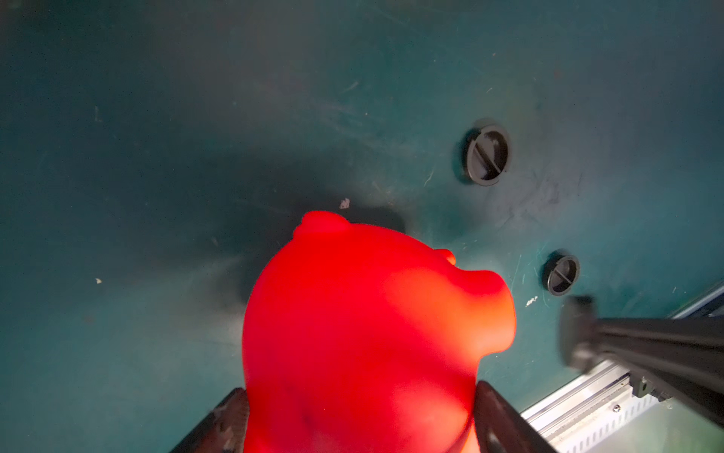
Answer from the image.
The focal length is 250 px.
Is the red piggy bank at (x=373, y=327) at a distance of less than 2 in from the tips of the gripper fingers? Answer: yes
